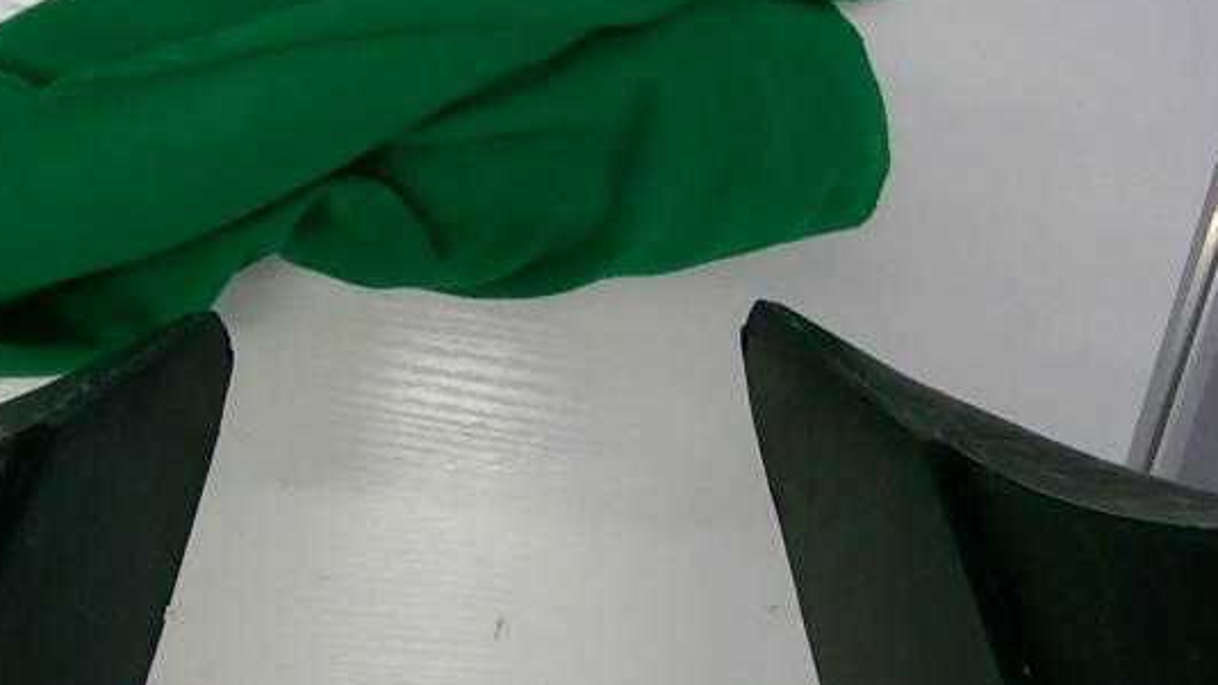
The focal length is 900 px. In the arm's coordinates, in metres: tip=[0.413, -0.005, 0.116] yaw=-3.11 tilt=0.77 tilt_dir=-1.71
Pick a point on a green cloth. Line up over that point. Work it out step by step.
Green cloth: pixel (529, 51)
Where the gripper would land: (449, 258)
Offset right in the image ≈ 0.017 m
Offset up in the image ≈ 0.048 m
Image right, in the arm's axes = (cos(yaw), sin(yaw)) = (cos(-3.11), sin(-3.11)) = (-1.000, -0.032)
Image up, in the arm's axes = (-sin(yaw), cos(yaw)) = (0.032, -1.000)
Move = offset right × image right + offset up × image up = 0.017 × (-1.000, -0.032) + 0.048 × (0.032, -1.000) = (-0.015, -0.049) m
Target = tip + move = (0.413, -0.005) + (-0.015, -0.049) = (0.398, -0.054) m
Length of the move = √((-0.015)² + (-0.049)²) = 0.051 m
Lined up before moving (within 0.02 m)? 0.051 ≥ 0.02, so no
